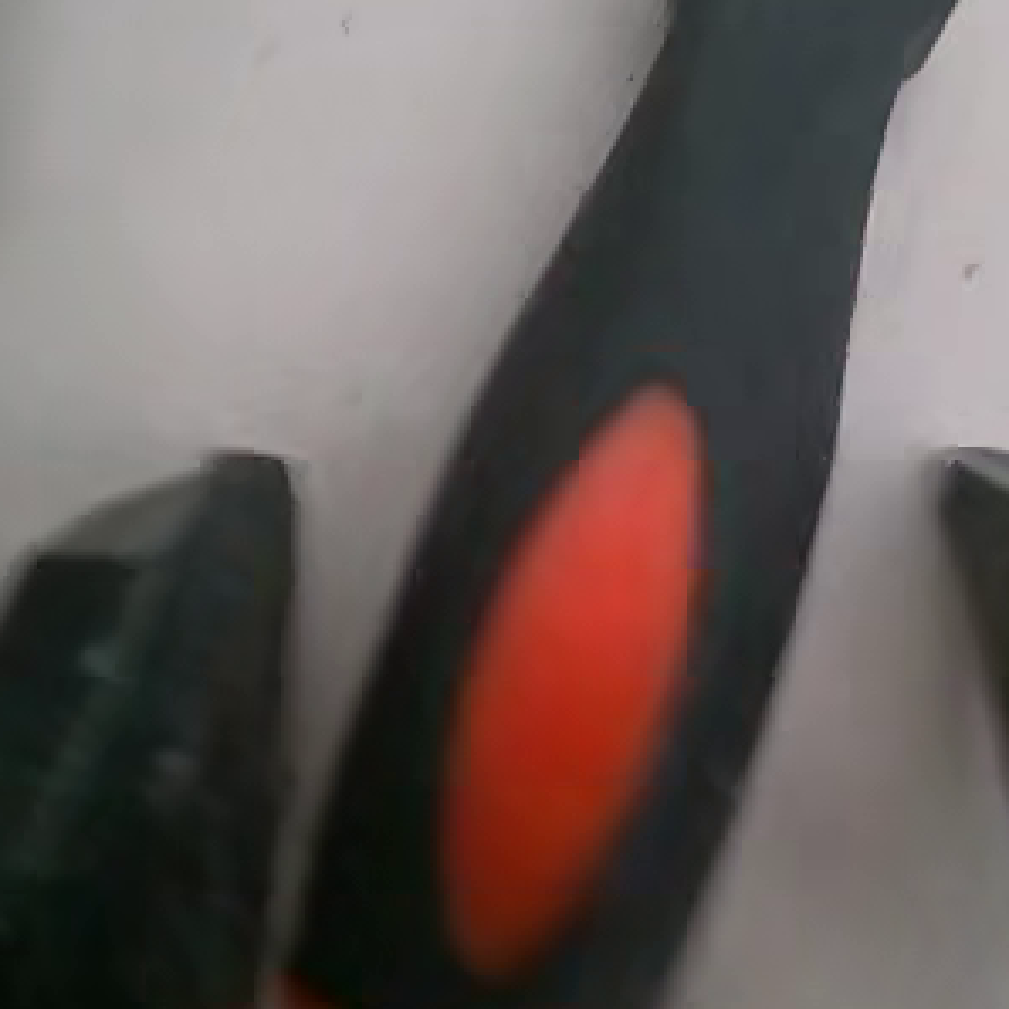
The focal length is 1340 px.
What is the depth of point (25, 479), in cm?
9.9
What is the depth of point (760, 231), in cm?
8.6
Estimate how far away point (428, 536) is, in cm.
8.6
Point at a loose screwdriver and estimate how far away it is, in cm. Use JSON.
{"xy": [628, 611], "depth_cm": 7.7}
